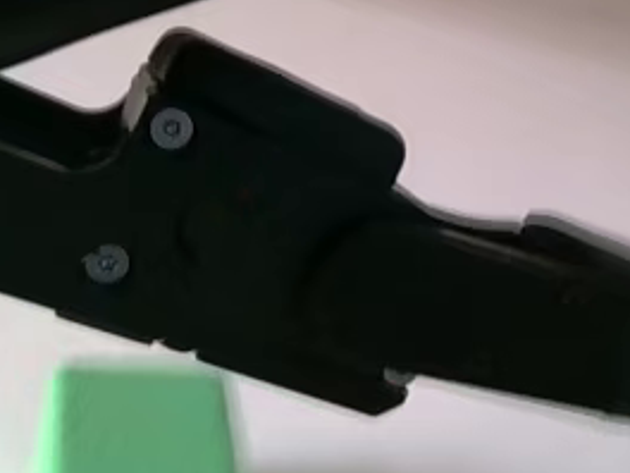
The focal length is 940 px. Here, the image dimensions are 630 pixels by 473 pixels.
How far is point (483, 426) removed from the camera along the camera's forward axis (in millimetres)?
331

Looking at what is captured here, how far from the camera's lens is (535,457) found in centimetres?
32.5

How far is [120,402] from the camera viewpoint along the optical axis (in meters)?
0.248

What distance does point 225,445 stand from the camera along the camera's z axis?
24.7cm
